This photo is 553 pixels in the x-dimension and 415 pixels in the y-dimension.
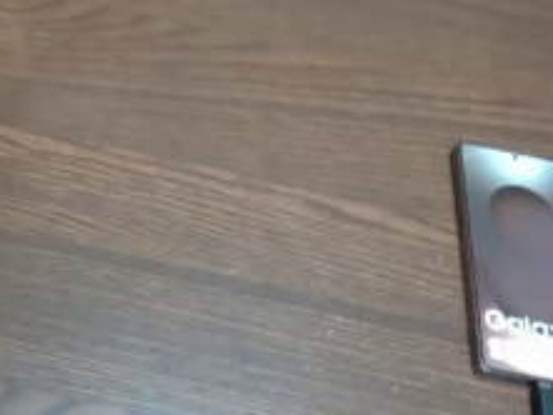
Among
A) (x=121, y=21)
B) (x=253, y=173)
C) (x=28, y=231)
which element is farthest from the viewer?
(x=121, y=21)

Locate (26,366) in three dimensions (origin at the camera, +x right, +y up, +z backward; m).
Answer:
(-0.127, -0.081, -0.398)

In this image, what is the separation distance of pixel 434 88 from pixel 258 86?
0.129 metres

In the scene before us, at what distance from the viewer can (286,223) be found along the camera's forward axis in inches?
19.89

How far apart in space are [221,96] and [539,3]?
0.296 metres

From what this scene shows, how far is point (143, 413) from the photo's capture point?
0.407 m

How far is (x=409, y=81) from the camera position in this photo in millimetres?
612

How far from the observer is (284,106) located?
1.834 feet

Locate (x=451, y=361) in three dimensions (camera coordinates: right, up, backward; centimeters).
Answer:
(9.5, -8.8, -49.2)

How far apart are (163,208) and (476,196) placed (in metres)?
0.203

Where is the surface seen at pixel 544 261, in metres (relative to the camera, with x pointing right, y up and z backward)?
(0.157, -0.034, -0.547)

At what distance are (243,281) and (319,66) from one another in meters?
0.188

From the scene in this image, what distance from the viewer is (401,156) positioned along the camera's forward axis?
0.569 meters

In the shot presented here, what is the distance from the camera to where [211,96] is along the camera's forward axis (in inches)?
21.36

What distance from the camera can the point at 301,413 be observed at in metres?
0.440

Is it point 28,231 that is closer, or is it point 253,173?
point 28,231

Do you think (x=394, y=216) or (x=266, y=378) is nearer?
(x=266, y=378)

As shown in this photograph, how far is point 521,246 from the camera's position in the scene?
549mm

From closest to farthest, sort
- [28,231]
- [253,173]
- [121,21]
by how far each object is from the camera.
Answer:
[28,231] < [253,173] < [121,21]

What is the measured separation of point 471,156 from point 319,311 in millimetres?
166

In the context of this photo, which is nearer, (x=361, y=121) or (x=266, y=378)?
(x=266, y=378)

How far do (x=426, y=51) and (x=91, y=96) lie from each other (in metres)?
0.255

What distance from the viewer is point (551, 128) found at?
0.630 metres
